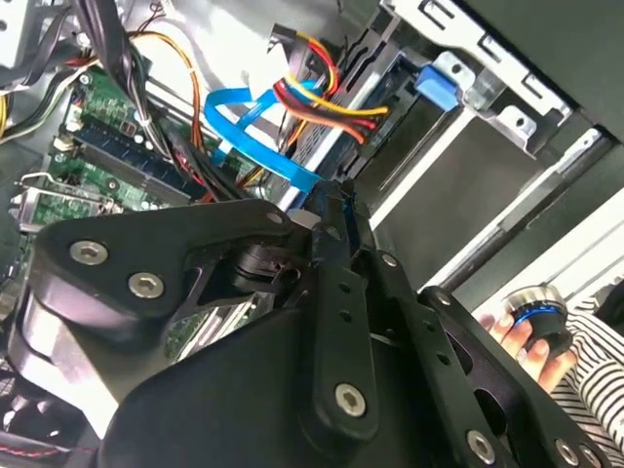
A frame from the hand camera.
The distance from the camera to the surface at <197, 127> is 26.5 cm.
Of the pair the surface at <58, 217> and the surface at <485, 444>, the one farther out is the surface at <58, 217>.
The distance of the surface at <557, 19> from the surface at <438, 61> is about 3.7 cm.
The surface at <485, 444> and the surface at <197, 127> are 25.1 cm apart.
